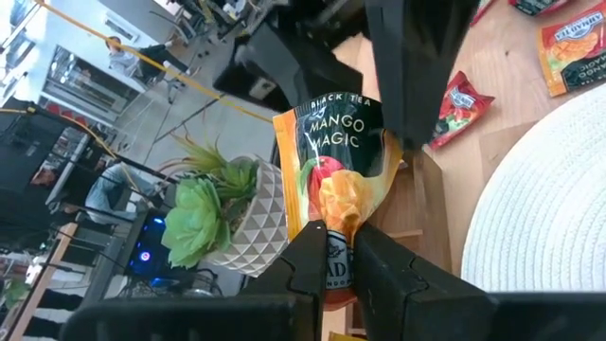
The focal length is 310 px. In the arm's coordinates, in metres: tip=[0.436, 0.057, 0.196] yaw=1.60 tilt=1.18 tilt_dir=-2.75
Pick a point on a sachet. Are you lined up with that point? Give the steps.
Sachet: pixel (342, 211)
Spot straight below the gripper: (333, 226)
Offset right in the image ~ 0.013 m
Offset up in the image ~ -0.005 m (measured in the arm's xy plane; from this camera angle, the point appears above the landing spot)
Image right, in the arm's axes = (cos(yaw), sin(yaw)) = (cos(1.60), sin(1.60)) = (-0.029, 1.000)
Image up, in the arm's axes = (-sin(yaw), cos(yaw)) = (-1.000, -0.029)
Move = offset right * image right + offset up * image up = 0.013 * (-0.029, 1.000) + (-0.005) * (-1.000, -0.029) = (0.005, 0.013) m
New position = tip + move = (0.436, 0.057) + (0.005, 0.013) = (0.441, 0.070) m
Length of the move = sqrt(0.005**2 + 0.013**2) = 0.014 m
Lined up (within 0.02 m)? 0.014 < 0.02, so yes
